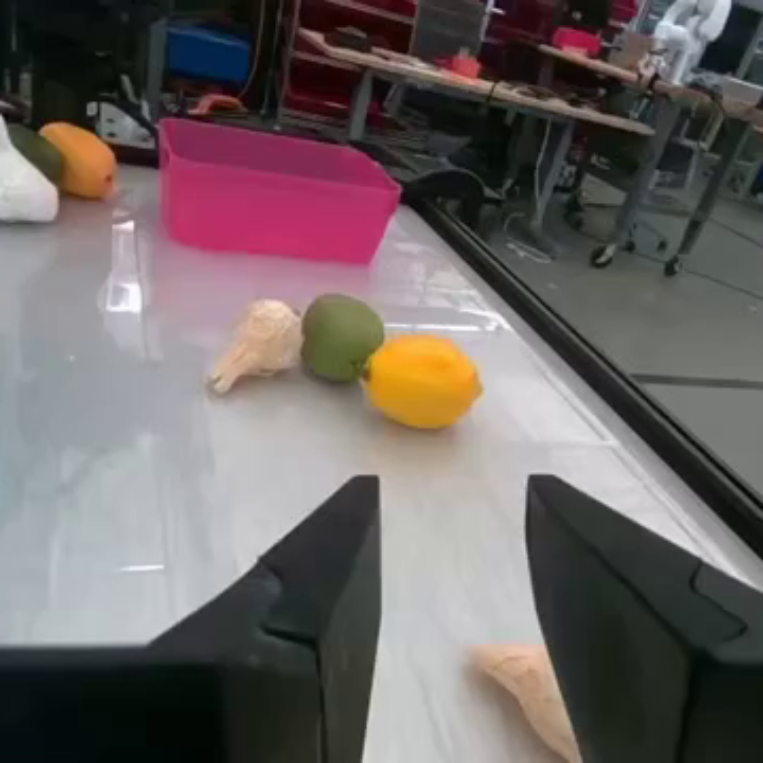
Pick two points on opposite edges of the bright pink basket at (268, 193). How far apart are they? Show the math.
Actual span ≈ 17.7 cm
Opposite edges: (162, 178), (390, 216)
Span in the image = sqrt((390 - 162)^2 + (216 - 178)^2) = 231 px
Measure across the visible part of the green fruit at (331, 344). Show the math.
Actual span ≈ 5.0 cm
Opposite edges: (314, 371), (361, 300)
Span in the image = sqrt((361 - 314)^2 + (371 - 300)^2) = 85 px
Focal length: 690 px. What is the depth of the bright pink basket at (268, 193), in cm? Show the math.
Depth = focal length * actual span / span in the image = 690 * 17.7 / 231 = 52.9 cm
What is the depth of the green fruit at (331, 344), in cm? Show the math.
Depth = focal length * actual span / span in the image = 690 * 5.0 / 85 = 40.6 cm
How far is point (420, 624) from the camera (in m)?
0.27
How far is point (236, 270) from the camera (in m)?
0.51
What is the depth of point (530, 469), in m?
0.38
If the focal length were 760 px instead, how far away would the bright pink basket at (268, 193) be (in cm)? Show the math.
Depth = focal length * actual span / span in the image = 760 * 17.7 / 231 = 58.2 cm
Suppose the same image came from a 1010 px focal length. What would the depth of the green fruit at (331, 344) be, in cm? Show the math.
Depth = focal length * actual span / span in the image = 1010 * 5.0 / 85 = 59.4 cm
